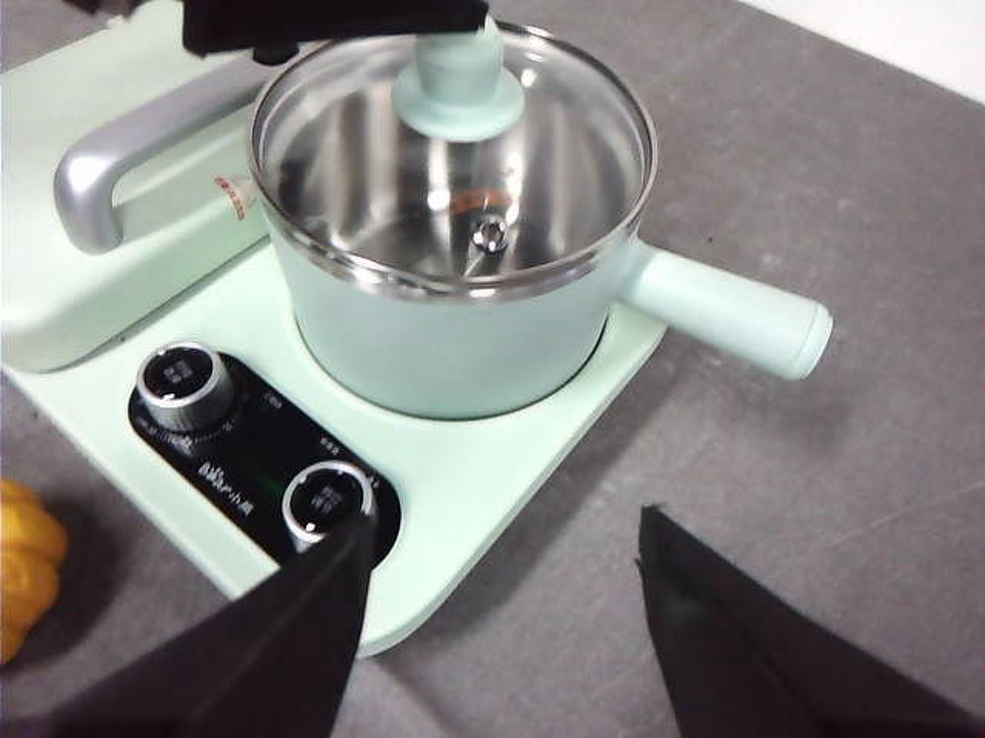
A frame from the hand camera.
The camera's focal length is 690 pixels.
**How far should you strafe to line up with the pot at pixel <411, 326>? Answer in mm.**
It's 34 millimeters left.

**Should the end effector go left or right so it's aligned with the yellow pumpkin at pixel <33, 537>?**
left

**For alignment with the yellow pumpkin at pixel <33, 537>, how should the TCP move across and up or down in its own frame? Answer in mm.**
Move the gripper 189 millimeters left and 92 millimeters down.

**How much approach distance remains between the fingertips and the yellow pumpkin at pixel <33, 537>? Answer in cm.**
Still 13.1 centimeters.

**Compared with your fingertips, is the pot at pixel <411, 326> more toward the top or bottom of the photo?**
The pot at pixel <411, 326> is nearer the top of the photo than the fingertips.

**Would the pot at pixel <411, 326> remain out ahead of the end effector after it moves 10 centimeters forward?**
Yes.

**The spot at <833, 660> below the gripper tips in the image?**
Yes.

